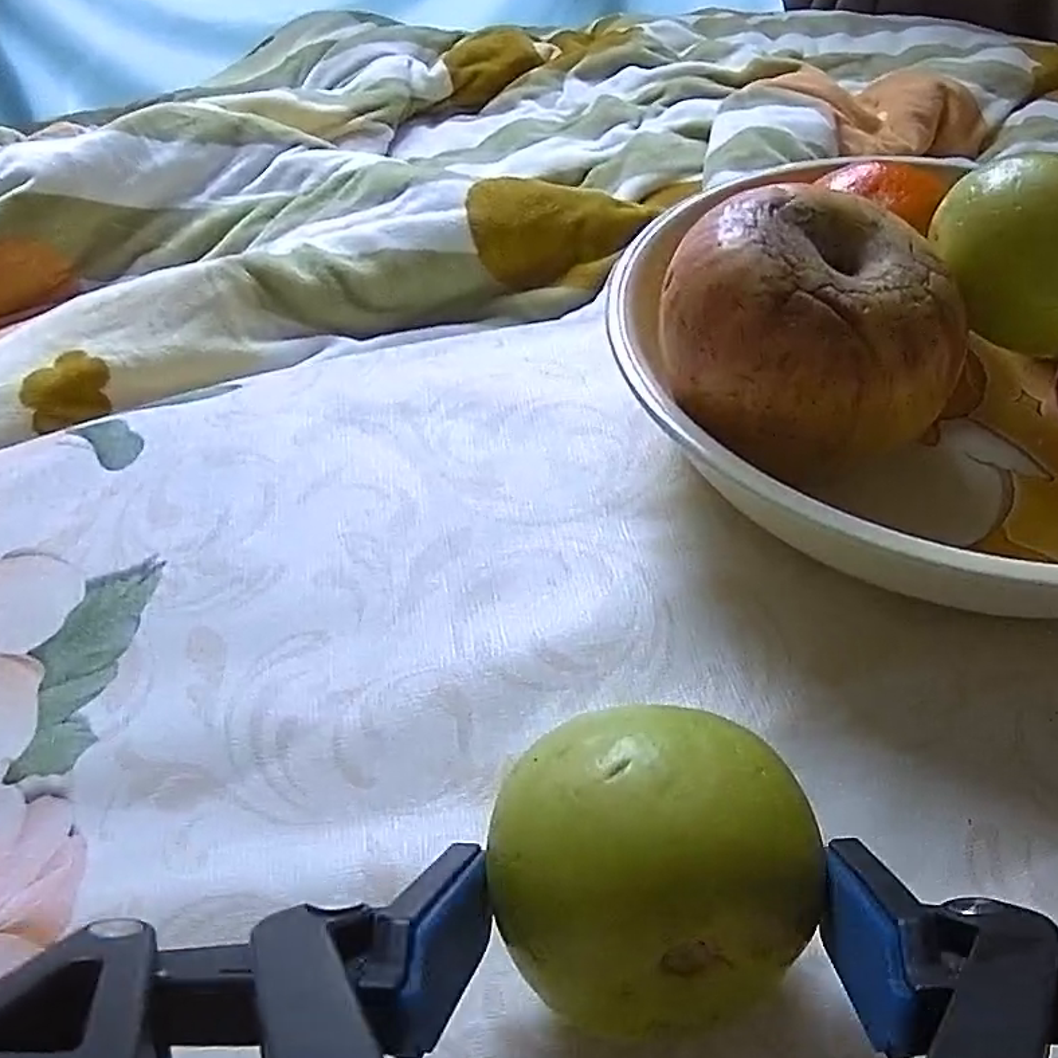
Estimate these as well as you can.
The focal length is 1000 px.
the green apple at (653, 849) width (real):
5cm
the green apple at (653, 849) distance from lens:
13cm
